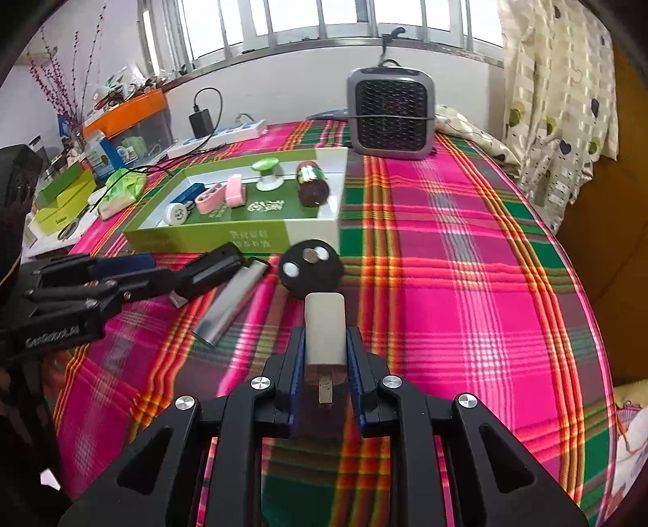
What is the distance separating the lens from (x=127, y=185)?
1.073 feet

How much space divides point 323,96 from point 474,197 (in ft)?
1.789

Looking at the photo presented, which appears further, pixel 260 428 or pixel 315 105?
pixel 315 105

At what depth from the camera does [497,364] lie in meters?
0.119

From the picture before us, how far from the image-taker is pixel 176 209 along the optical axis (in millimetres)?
244

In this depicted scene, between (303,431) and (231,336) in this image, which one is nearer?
(303,431)

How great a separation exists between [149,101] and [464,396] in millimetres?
867

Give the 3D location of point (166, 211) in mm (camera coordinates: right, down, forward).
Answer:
(-179, -70, 240)

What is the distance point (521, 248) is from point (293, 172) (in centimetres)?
27.3

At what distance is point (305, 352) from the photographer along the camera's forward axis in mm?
108

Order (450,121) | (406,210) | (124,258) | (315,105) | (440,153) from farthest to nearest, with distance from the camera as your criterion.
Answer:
(315,105), (450,121), (440,153), (406,210), (124,258)

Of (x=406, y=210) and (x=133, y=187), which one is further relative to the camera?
(x=133, y=187)

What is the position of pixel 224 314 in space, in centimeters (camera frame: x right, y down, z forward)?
(-6.8, 2.9, 16.1)

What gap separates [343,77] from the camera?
521 mm

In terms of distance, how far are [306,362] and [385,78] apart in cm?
31.6

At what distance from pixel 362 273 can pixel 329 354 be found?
8.8cm

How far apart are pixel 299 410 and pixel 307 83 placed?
72.8cm

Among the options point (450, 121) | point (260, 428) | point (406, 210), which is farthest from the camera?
point (450, 121)

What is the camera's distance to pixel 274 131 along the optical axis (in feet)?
1.575

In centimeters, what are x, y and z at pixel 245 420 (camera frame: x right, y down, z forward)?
(-2.2, 4.3, 6.0)

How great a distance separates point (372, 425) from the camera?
0.214 feet

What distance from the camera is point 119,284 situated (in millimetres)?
111

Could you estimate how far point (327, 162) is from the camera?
0.281 meters
